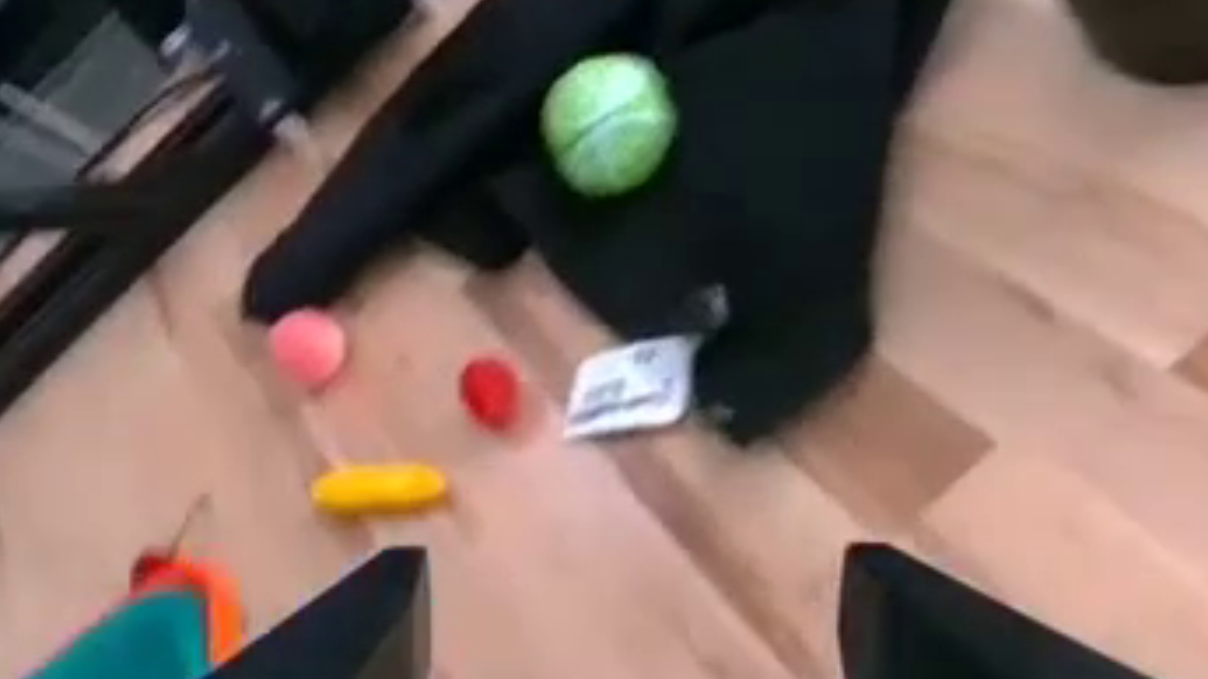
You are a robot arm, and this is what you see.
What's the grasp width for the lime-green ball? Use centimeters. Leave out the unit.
5.4

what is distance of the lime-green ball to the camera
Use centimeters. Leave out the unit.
43.7

